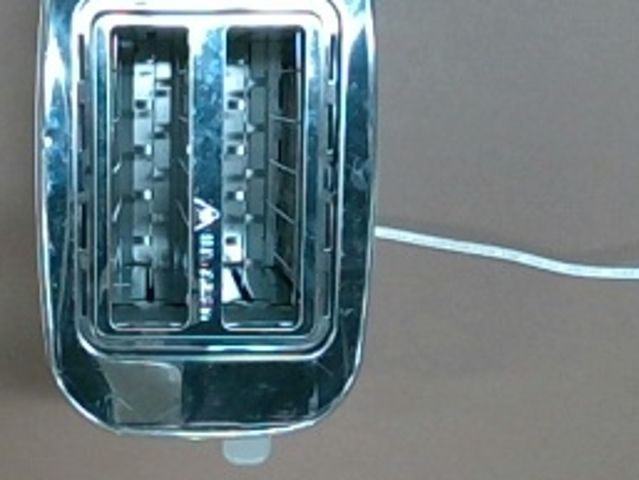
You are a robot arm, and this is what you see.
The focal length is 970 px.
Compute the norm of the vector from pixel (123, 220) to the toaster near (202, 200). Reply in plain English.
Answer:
The estimated distance from the toaster near (202, 200) to pixel (123, 220) is 5.3 cm.
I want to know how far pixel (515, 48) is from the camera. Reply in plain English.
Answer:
The image puts pixel (515, 48) at a depth of 63.6 cm.
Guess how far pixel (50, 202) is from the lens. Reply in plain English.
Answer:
Measured from the camera, pixel (50, 202) is 42.2 cm away.
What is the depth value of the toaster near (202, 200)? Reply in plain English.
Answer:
The distance between the lens and the toaster near (202, 200) is 43.5 cm.
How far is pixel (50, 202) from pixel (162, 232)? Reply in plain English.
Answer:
The vector from pixel (50, 202) to pixel (162, 232) has a length of 6.9 cm.
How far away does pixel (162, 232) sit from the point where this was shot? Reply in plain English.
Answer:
The z-distance from the camera to pixel (162, 232) is 47.5 cm.
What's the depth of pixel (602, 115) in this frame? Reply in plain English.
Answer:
Relative to the camera, pixel (602, 115) sits at a depth of 65.3 cm.
